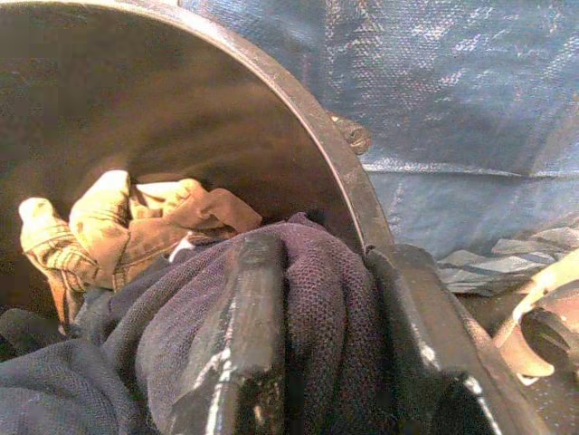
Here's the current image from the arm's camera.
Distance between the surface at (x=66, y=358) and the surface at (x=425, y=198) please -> Roughly 38.8 cm.
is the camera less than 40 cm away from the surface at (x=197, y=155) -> Yep.
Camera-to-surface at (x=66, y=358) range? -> Roughly 15.1 cm.
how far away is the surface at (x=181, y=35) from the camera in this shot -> Roughly 15.6 cm.
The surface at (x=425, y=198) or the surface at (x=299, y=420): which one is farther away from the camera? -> The surface at (x=425, y=198).
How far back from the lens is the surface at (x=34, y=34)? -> Roughly 17.2 cm.
